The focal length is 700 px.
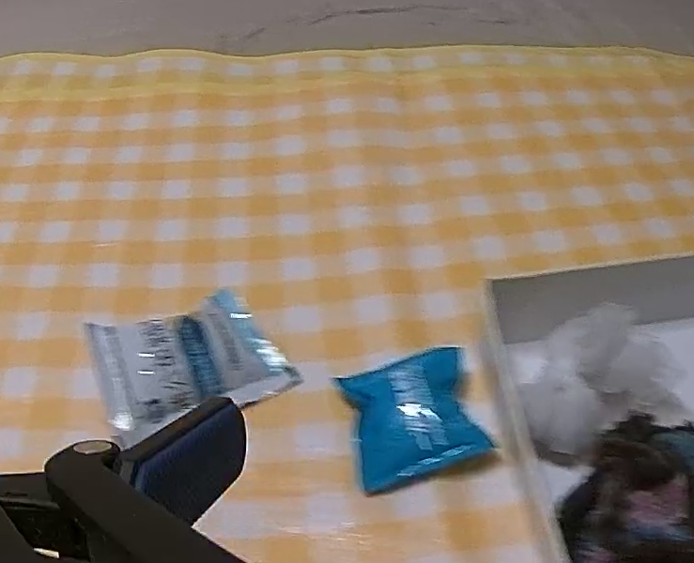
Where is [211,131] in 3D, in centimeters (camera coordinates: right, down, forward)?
(-10.1, -10.8, 50.2)

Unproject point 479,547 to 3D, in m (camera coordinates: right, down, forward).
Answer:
(0.054, 0.116, 0.285)

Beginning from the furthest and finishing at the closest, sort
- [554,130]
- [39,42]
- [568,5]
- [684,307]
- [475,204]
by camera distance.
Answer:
[568,5], [39,42], [554,130], [475,204], [684,307]

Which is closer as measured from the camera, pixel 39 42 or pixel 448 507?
pixel 448 507

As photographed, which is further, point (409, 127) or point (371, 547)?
point (409, 127)

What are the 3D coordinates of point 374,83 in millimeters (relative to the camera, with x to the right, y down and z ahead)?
(19, -157, 544)

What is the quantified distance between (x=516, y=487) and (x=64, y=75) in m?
0.477

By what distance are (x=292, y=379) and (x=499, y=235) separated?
0.162 meters

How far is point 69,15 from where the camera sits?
633mm

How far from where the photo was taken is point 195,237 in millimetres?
429

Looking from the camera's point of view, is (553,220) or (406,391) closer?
(406,391)

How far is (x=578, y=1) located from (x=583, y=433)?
53.6 centimetres

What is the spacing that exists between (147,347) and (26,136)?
0.836ft

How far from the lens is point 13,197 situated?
44.4cm

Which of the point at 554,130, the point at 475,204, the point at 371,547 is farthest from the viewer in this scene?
the point at 554,130

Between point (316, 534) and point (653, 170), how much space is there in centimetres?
34.9

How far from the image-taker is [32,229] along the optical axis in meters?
0.424

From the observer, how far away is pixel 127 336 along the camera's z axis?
0.338m

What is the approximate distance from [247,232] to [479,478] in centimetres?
21.0

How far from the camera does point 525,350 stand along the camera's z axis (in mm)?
358

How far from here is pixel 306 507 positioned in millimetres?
305

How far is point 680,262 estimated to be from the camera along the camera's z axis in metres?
0.340

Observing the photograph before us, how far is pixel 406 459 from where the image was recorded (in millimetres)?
310
